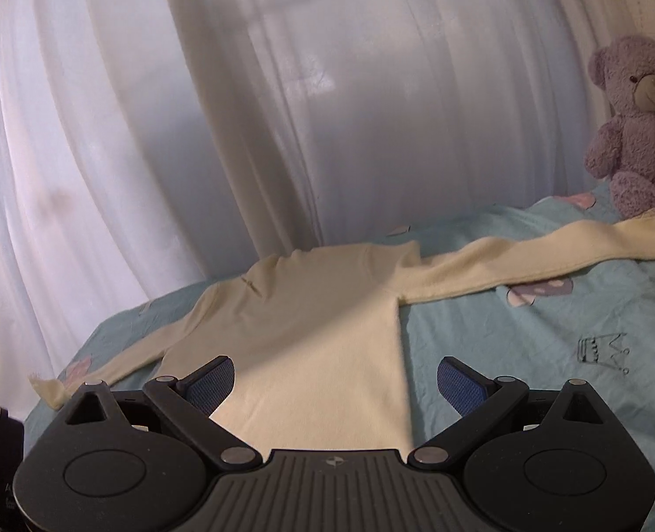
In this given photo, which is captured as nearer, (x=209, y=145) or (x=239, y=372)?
(x=239, y=372)

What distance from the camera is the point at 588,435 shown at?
48 mm

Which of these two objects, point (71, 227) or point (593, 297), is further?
point (71, 227)

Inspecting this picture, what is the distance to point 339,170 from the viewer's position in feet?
2.141

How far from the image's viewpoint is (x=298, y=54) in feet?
1.767

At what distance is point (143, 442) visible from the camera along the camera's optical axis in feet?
0.174

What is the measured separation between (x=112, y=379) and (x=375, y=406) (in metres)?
0.508

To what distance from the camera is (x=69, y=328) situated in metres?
0.727

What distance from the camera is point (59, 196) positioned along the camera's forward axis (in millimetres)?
678

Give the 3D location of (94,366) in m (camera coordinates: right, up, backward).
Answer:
(-0.534, -0.219, -0.580)

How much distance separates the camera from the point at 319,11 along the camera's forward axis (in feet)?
1.609

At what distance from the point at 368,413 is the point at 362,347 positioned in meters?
0.093

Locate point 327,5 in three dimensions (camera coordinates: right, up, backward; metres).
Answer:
(-0.004, 0.502, -0.483)

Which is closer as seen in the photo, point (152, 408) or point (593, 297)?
point (152, 408)

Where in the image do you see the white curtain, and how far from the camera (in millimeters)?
[200, 138], 613 millimeters

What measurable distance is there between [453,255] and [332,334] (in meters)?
0.205

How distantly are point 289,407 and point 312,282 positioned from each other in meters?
0.257

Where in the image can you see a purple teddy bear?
(639, 130)

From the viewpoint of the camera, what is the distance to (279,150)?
0.635 metres
